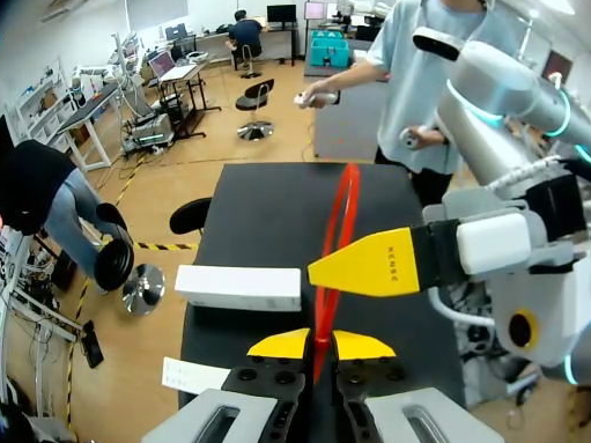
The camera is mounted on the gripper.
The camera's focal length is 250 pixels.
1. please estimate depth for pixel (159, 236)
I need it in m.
Approximately 1.67 metres
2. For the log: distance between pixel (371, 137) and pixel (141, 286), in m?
Approximately 2.06 metres
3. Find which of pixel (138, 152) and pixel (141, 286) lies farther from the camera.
Pixel (138, 152)
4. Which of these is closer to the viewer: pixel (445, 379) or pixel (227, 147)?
Pixel (445, 379)
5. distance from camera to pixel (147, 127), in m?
Approximately 2.12 metres
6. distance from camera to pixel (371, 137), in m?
Approximately 1.85 metres
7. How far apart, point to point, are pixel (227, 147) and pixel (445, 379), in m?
Approximately 2.44 metres
